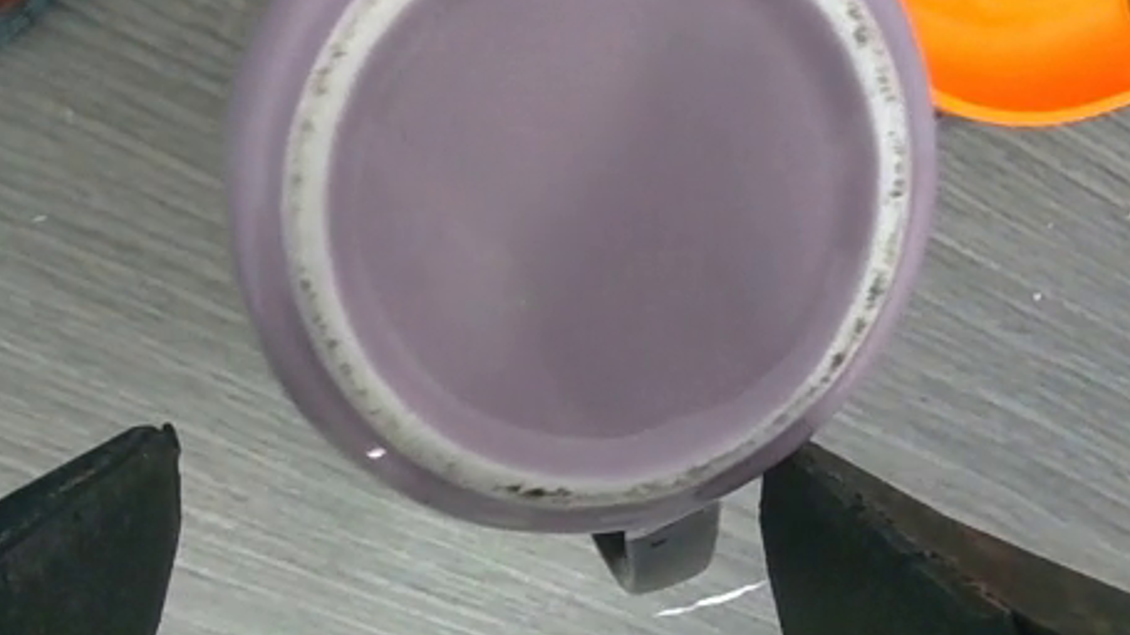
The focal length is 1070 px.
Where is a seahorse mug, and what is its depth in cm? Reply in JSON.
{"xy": [583, 150], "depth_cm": 11.2}
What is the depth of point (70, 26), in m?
0.18
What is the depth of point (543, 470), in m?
0.12
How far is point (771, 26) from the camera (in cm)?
11.1
